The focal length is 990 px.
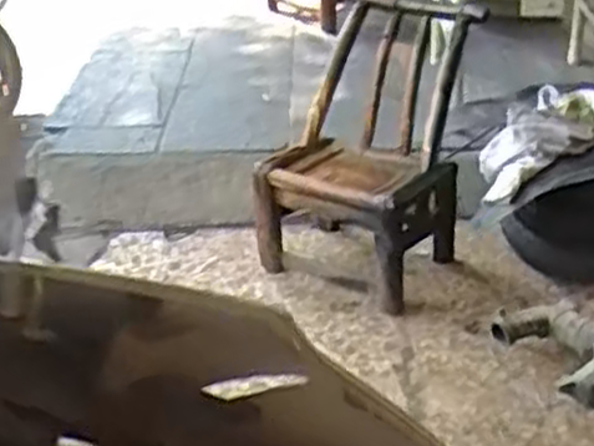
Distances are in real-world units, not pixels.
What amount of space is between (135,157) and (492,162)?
2.711 feet

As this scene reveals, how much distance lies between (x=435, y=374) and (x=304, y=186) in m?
0.41

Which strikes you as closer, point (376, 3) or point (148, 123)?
point (376, 3)

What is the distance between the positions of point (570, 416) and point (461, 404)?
0.17m

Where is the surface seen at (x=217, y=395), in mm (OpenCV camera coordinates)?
(-63, 138, 794)

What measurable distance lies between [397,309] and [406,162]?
0.957 feet

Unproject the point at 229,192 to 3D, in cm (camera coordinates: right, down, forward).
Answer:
(-14.3, -6.5, 211.4)

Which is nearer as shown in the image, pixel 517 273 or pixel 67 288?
pixel 67 288

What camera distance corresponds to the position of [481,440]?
1493 millimetres

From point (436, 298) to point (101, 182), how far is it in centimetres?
80.4

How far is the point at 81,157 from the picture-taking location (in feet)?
7.25

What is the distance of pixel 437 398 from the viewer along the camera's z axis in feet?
5.23

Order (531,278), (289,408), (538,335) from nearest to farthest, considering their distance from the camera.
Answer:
(289,408), (538,335), (531,278)

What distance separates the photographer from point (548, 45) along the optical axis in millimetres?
2498

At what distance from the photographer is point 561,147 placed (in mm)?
1775

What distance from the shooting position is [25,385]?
672mm

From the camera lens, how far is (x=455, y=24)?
1.86 m

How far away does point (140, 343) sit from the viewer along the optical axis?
0.80 meters

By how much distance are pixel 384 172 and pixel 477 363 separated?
44.1 centimetres

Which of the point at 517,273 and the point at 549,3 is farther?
the point at 549,3

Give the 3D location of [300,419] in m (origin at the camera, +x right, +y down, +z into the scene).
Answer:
(0.003, 0.155, 0.781)

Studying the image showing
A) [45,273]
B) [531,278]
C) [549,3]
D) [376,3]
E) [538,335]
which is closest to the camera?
[45,273]

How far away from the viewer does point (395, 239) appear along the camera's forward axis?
1.81 meters
